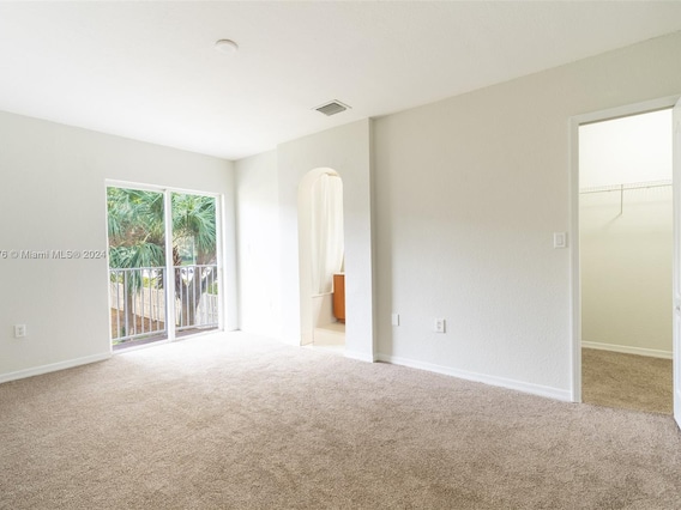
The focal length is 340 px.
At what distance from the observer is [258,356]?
386cm

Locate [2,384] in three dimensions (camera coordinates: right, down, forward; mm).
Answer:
(-3073, 1184, 3083)

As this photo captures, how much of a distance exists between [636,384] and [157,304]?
17.0ft

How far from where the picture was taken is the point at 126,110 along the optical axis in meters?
3.24

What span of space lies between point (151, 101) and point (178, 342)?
9.67 feet

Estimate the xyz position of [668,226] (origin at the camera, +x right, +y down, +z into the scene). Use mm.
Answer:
(3311, -284, 3529)

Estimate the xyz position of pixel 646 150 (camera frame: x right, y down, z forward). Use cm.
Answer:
(318, -109, 362)

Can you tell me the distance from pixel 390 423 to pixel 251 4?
105 inches

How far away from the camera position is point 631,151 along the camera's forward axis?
3684mm

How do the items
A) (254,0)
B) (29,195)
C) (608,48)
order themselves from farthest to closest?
(29,195) → (608,48) → (254,0)

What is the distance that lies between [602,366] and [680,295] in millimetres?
1473

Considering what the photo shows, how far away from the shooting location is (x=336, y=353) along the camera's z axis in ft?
12.8

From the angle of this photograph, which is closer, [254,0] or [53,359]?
[254,0]

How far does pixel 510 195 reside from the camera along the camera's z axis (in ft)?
9.30

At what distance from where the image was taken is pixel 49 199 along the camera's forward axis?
346 cm

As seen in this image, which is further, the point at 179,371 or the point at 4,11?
the point at 179,371

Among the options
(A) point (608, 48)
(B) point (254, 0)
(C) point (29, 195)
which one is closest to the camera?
(B) point (254, 0)

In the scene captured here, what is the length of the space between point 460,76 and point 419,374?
2.58 m

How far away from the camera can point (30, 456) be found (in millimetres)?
1970

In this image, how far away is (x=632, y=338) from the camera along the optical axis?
3.70m

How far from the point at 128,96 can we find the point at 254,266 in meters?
2.60

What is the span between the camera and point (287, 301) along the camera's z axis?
4.39m

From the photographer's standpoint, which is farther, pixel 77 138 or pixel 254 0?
pixel 77 138
